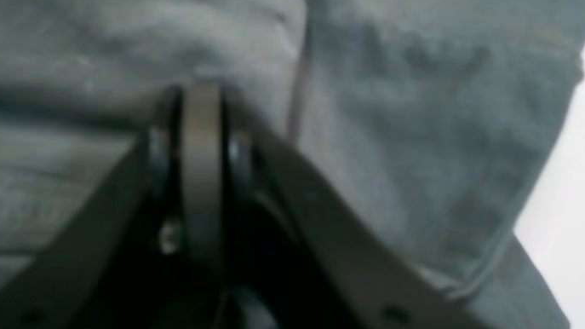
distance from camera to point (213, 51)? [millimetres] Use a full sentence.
Point (213, 51) is at a depth of 122 mm.
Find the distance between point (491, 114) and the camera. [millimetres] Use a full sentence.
Relative to the camera, point (491, 114) sits at a depth of 152 mm.
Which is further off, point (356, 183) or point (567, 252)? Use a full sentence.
Between point (356, 183) and point (567, 252), the object deeper in the scene is point (567, 252).
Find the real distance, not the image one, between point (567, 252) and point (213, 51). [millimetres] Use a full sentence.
The distance separating point (567, 252) and point (213, 51) is roughly 130 mm.
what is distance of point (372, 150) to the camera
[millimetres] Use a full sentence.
From the viewpoint of this photo, point (372, 150) is 141 mm away.
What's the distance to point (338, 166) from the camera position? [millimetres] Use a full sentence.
The distance from the camera to point (338, 166) is 135 mm.
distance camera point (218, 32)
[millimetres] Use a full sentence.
The camera is separated from point (218, 32) by 125 mm.
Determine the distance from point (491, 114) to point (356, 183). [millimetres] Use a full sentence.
As the crow flies, point (491, 114) to point (356, 183) is 49 mm.
